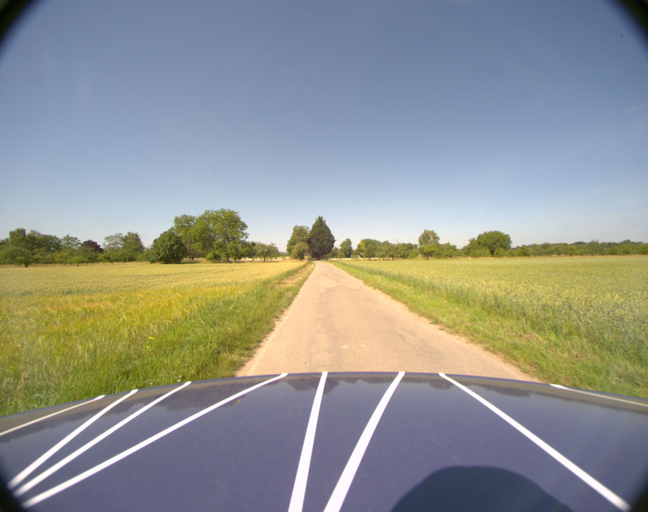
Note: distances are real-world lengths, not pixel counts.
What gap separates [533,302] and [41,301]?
59.6 feet

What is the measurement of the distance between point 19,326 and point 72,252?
3470 inches

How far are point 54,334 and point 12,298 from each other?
10569 mm

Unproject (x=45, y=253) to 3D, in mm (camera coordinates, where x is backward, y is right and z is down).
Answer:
(-58677, -72145, -1373)

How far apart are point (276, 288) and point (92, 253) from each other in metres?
76.1

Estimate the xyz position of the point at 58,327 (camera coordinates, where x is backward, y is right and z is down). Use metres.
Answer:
(-5.94, -6.96, 1.79)

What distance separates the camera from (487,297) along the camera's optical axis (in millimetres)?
6461

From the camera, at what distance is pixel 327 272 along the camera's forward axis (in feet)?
80.0

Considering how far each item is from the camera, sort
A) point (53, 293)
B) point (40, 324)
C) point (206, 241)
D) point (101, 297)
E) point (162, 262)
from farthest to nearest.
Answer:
point (206, 241), point (162, 262), point (53, 293), point (101, 297), point (40, 324)

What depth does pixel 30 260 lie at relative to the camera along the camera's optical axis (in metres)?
50.8

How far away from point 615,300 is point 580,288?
9.70 ft

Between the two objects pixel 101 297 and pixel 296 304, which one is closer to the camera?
pixel 296 304

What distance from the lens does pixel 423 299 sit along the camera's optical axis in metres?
8.11

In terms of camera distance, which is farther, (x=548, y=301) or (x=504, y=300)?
(x=504, y=300)

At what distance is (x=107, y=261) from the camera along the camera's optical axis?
217 ft

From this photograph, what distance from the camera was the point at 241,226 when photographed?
63.5 m

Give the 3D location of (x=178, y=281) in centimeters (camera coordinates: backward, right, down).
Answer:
(-1592, -1030, 157)

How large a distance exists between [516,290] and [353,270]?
60.8 feet

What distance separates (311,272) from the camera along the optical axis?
78.7ft

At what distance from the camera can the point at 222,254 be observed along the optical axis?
55.8m

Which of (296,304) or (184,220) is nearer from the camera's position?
(296,304)

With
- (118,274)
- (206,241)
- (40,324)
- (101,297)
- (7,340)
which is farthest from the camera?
(206,241)

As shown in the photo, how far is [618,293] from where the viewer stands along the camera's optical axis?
667 centimetres
